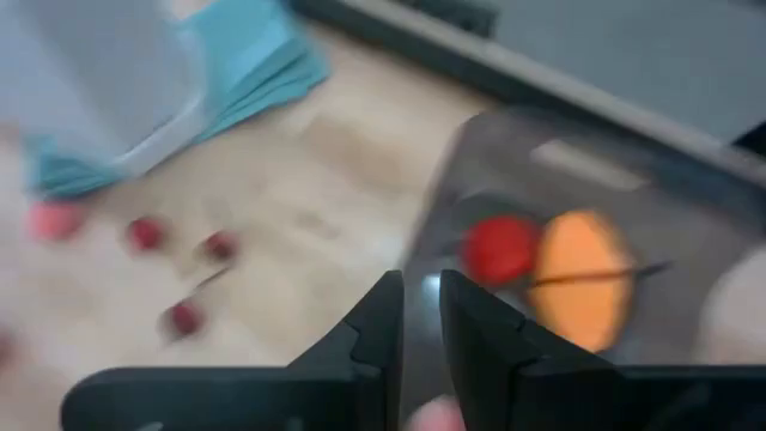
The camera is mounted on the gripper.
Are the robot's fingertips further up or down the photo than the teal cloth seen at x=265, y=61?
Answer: Down
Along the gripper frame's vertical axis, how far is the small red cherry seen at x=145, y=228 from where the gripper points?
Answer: 0.042 m down
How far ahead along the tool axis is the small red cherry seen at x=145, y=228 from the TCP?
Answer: 0.146 m
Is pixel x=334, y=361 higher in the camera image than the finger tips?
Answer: No
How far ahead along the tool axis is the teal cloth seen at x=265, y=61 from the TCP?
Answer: 0.216 m
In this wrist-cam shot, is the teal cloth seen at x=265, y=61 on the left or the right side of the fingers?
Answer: Left
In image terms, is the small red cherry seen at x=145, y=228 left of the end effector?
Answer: Yes
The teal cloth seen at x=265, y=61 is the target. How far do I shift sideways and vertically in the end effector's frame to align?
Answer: 0.101 m left and 0.064 m up
